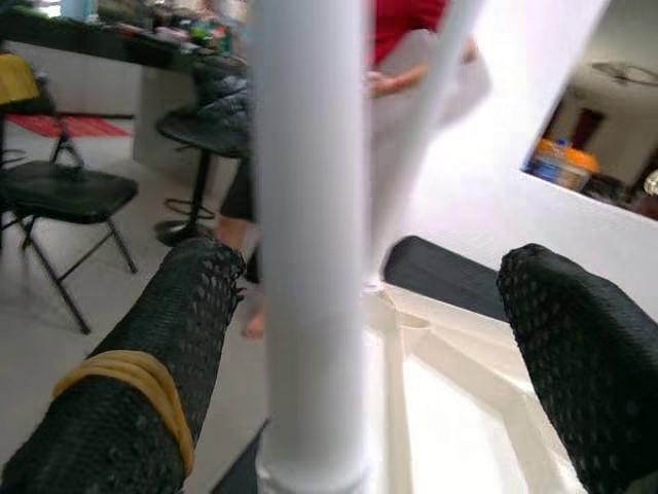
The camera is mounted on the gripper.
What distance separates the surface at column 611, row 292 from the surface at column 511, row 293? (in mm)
23 mm.
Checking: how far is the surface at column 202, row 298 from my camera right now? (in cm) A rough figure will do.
7 cm.
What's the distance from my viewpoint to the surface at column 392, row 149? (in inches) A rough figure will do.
16 in.
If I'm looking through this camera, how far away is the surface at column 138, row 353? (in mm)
61 mm.
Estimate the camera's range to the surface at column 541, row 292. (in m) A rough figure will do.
0.08 m.
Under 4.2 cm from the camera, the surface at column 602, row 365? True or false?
False.
